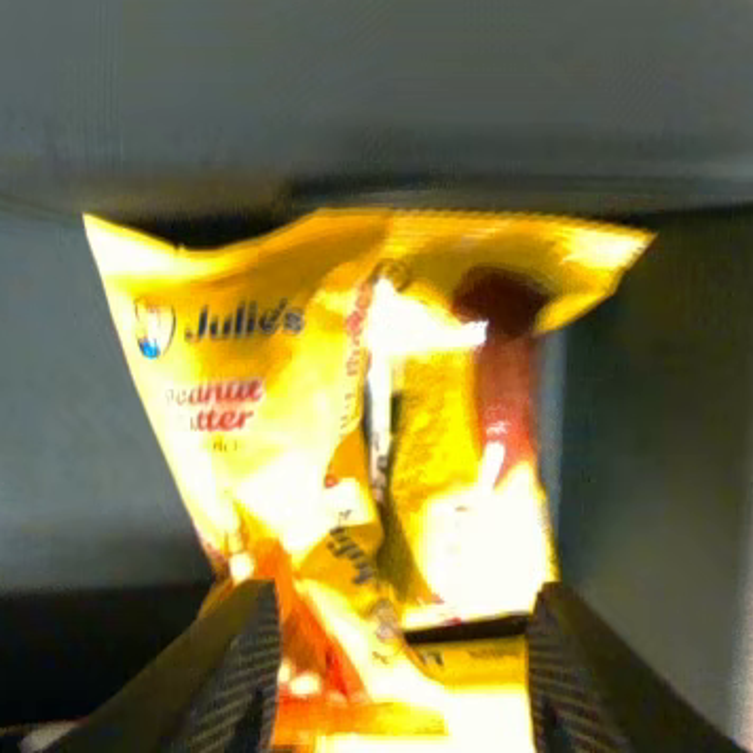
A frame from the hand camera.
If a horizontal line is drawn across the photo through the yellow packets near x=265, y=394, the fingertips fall below it.
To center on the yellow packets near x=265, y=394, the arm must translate left.
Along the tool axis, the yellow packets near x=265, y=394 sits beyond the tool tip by 43 mm.
